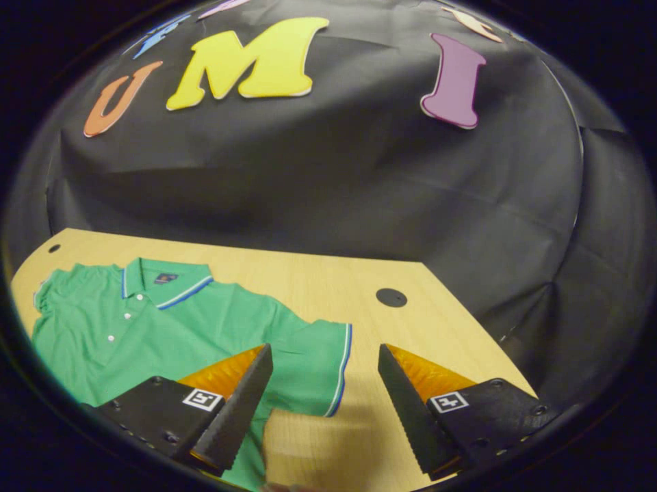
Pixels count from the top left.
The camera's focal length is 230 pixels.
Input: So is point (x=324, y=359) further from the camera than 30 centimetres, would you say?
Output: no
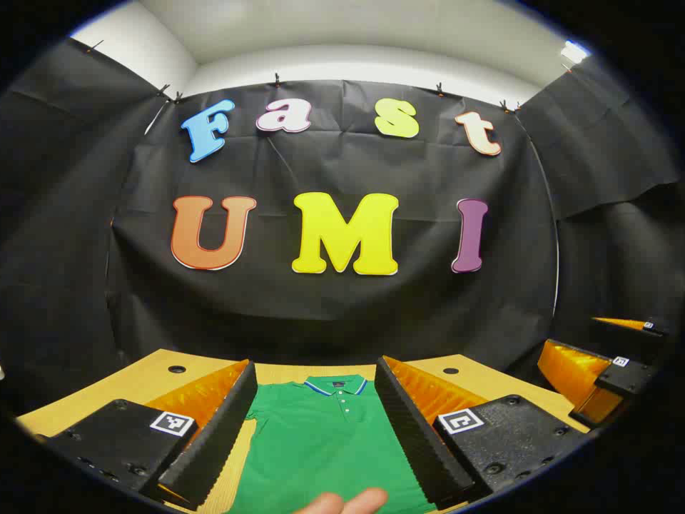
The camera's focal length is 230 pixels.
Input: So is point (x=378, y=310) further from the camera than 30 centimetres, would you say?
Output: yes
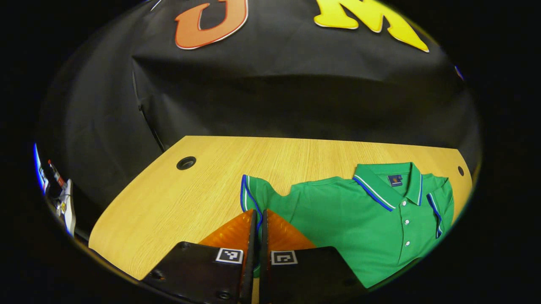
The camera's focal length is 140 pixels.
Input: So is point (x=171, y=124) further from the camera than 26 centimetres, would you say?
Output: yes
